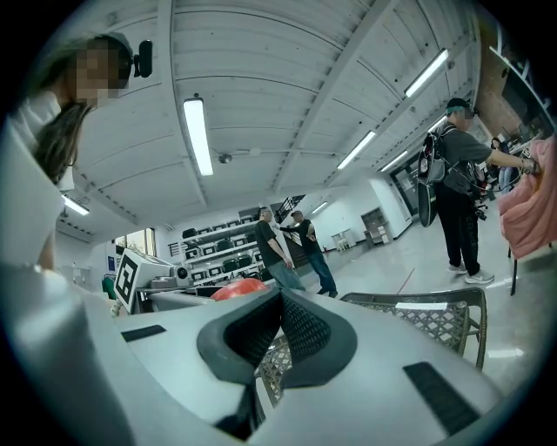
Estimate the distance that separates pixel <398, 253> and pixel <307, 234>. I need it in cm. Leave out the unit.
245.3
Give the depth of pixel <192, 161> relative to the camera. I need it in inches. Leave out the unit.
70.0
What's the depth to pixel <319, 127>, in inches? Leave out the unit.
85.8
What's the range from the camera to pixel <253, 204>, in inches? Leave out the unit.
139.6
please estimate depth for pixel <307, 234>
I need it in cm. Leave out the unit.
231.5
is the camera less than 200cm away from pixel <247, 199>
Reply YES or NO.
NO.
